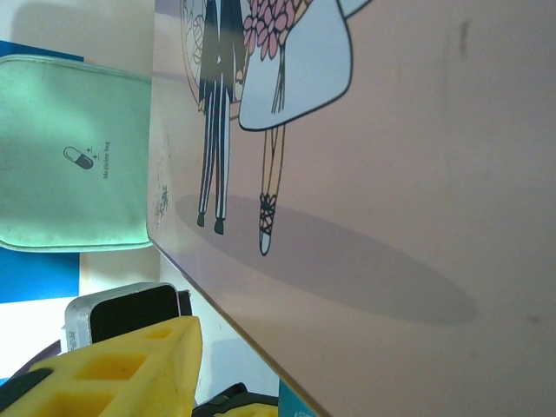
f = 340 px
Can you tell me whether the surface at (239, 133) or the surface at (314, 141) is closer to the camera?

surface at (314, 141)

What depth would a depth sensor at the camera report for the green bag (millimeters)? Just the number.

471

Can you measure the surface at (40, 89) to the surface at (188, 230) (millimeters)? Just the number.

472

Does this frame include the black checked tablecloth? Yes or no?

no

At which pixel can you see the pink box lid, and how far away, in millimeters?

(391, 174), 41mm

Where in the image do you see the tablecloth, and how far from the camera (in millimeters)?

no tablecloth in view

